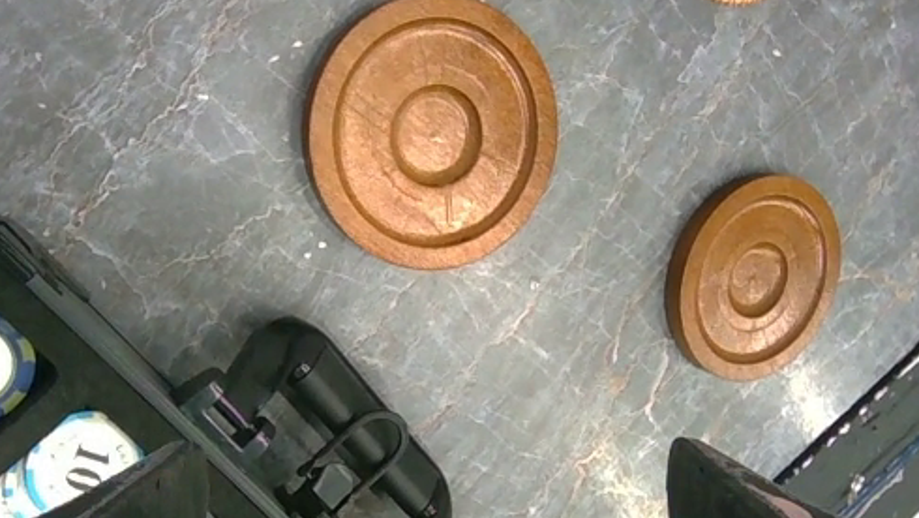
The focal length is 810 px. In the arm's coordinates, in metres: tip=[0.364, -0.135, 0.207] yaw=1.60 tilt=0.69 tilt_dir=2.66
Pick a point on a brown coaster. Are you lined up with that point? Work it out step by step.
Brown coaster: pixel (432, 113)
Going straight down, the gripper lands at: (248, 266)
Gap right in the image: about 0.077 m
Gap up in the image: about 0.058 m
Image right, in the arm's axes = (cos(yaw), sin(yaw)) = (cos(1.60), sin(1.60)) = (-0.029, 1.000)
Image up, in the arm's axes = (-sin(yaw), cos(yaw)) = (-1.000, -0.029)
Move = gap right * image right + gap up * image up = 0.077 * (-0.029, 1.000) + 0.058 * (-1.000, -0.029) = (-0.060, 0.075) m
Goal = tip + move = (0.364, -0.135) + (-0.060, 0.075) = (0.304, -0.060) m
Distance to move = sqrt((-0.060)^2 + 0.075^2) = 0.096 m
Lined up (within 0.02 m)? 0.096 >= 0.02, so no
